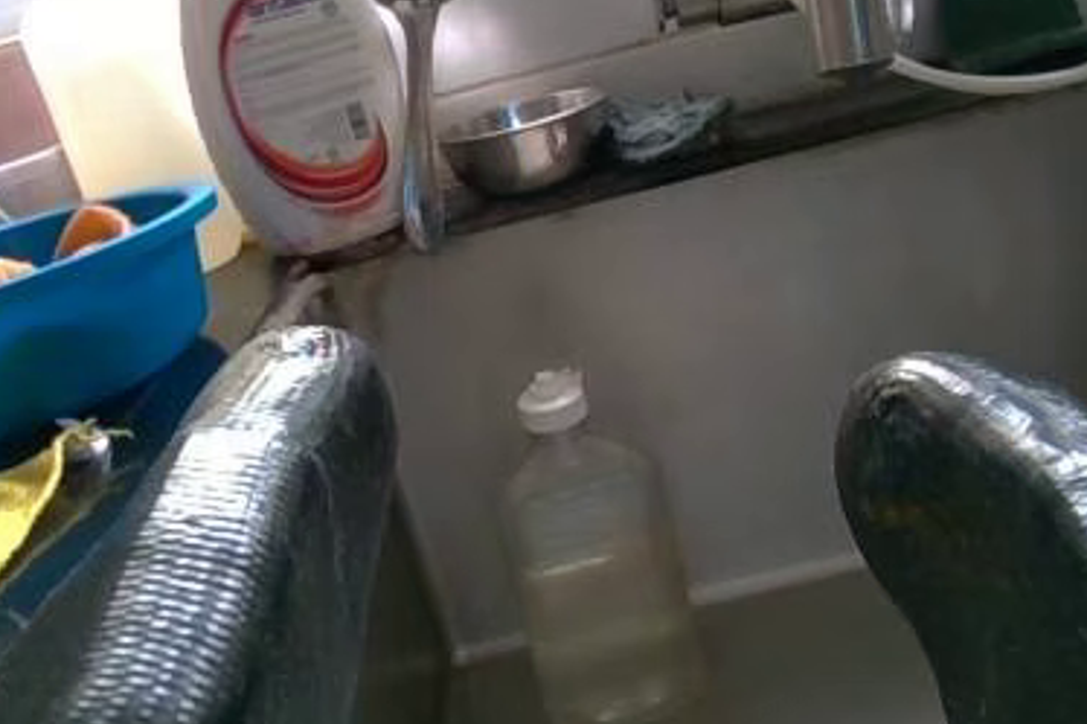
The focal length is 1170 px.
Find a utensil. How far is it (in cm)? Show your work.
Position in the image: (521, 149)
Opposite edges: (454, 169), (603, 119)
Size in the image = √((603 - 454)² + (169 - 119)²) = 157 px
True size ≈ 7.3 cm
Distance = focal length · true size / size in the image = 1170 · 7.3 / 157 = 54.4 cm
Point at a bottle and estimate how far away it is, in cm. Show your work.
Position in the image: (617, 661)
Opposite edges: (516, 566), (669, 530)
Size in the image = √((669 - 516)² + (566 - 530)²) = 157 px
True size ≈ 7.3 cm
Distance = focal length · true size / size in the image = 1170 · 7.3 / 157 = 54.4 cm
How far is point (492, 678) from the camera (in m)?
0.586
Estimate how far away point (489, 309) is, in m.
0.555
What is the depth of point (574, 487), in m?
0.508
